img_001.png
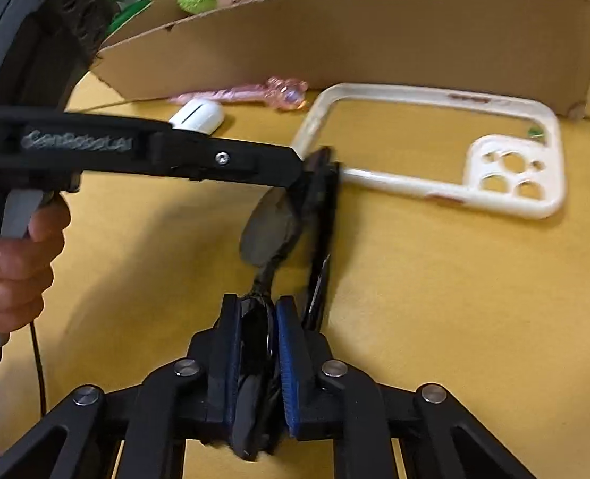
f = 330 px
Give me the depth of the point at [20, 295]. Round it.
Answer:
4 inches
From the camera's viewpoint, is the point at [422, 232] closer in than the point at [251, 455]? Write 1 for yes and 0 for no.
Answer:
0
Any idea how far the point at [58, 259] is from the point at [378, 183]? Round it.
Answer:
10 inches
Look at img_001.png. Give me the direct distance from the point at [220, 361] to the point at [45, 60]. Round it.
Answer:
5 inches
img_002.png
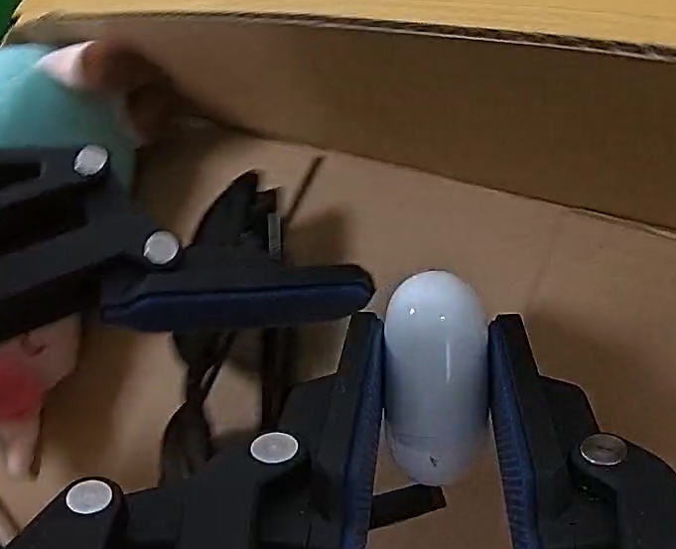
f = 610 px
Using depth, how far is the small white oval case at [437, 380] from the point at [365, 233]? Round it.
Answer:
4 inches
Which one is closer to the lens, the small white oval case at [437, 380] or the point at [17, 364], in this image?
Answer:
the small white oval case at [437, 380]
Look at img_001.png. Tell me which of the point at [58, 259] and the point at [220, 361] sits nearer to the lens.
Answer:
the point at [220, 361]
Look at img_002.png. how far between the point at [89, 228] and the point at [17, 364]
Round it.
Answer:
5 inches
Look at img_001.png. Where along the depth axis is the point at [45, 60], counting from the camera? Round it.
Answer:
3 inches
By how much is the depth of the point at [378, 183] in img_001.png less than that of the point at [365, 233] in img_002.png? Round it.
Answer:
2 inches
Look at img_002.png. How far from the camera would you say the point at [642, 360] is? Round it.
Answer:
6 inches
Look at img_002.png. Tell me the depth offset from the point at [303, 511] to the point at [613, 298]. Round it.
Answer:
3 inches
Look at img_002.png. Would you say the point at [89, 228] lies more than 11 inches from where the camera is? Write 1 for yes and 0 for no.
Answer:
0
